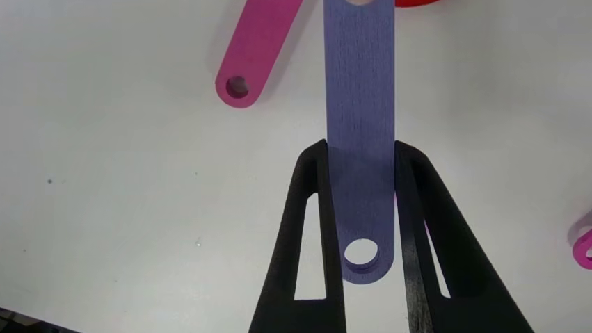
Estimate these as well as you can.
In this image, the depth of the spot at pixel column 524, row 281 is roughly 8.4 in.
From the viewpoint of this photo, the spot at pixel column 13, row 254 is 8.8 in away.
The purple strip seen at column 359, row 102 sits 4.5 in from the camera.
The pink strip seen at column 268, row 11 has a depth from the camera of 6.5 in.
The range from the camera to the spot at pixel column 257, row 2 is 6.5 in.
